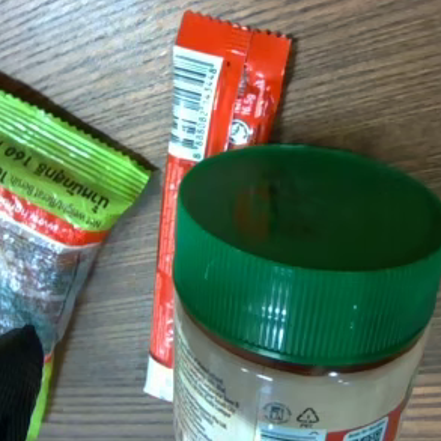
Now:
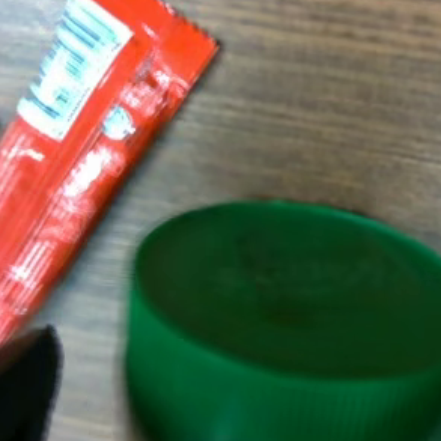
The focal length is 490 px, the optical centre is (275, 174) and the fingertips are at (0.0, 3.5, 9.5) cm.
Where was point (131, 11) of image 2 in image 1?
[216, 42]
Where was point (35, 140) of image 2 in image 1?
[185, 168]
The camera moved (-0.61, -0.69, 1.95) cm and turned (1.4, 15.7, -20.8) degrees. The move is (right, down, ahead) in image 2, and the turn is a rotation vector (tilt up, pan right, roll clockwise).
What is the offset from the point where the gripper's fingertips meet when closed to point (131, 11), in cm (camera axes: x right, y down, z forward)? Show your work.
In image 1: (216, 42)
Lens distortion: small
Corrected for the turn = (216, 42) rotated by (-1.4, -15.7, 20.8) degrees = (129, 9)
Shift in x = 129 - 131 = -2 px, too small to triangulate
Depth by eye: about 11.6 cm
Right of the camera = (x - centre x) * depth / focal length = (131 - 275) * 11.6 / 490 = -3.4 cm
Down from the camera = (y - centre y) * depth / focal length = (11 - 174) * 11.6 / 490 = -3.9 cm
From the fingertips = (right, down, depth) - fingertips = (-3.4, -3.9, 11.6) - (0.0, 3.5, 9.5) = (-3.4, -7.4, 2.1) cm
Is that point where the fingertips would close? no
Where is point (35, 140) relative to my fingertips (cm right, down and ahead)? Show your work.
In image 1: (185, 168)
Lens distortion: small
Corrected for the turn = (185, 168) rotated by (-1.4, -15.7, 20.8) degrees = (45, 120)
Shift in y = 120 - 140 = -20 px
Pixels from centre = 120 - 174 = -54 px
Depth = (focal length * move down - pixels from centre * move ahead) / shift = (490 * (-0.69) - (-54) * 1.95) / (-20) = (-338.1 - (-105.3)) / (-20) = -232.8 / (-20) = 11.6 cm
Right of the camera = (x - centre x) * depth / focal length = (35 - 275) * 11.6 / 490 = -5.7 cm
Down from the camera = (y - centre y) * depth / focal length = (140 - 174) * 11.6 / 490 = -0.8 cm
From the fingertips = (right, down, depth) - fingertips = (-5.7, -0.8, 11.6) - (0.0, 3.5, 9.5) = (-5.7, -4.3, 2.1) cm
Is that point where the fingertips would close? no
